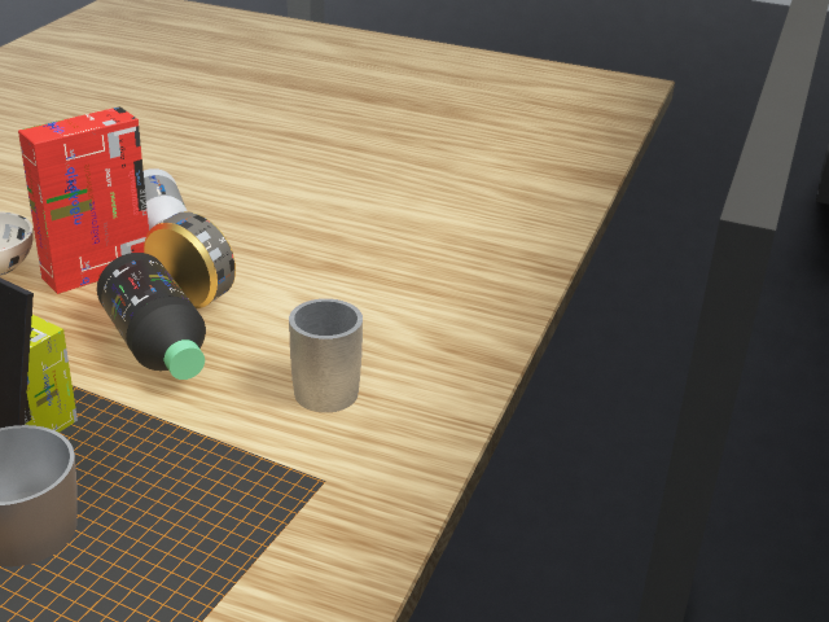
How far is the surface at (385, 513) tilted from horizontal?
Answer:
0 degrees
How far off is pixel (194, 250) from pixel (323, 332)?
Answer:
0.148m
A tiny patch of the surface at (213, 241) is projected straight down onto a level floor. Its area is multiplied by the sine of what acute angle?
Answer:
45 degrees
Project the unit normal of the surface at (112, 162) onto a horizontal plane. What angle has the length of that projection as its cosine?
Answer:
0 degrees
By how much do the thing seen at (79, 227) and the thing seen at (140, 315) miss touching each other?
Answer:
0.067m
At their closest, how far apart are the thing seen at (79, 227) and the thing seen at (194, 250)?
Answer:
0.035m
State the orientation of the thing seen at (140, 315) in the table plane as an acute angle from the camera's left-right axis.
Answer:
60 degrees
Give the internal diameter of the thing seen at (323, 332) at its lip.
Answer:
0.050m
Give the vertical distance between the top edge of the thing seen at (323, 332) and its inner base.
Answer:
0.072m
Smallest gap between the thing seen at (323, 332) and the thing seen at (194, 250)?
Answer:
0.118m
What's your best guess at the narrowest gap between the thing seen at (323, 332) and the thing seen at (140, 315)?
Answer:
0.069m
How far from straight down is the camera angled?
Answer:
57 degrees
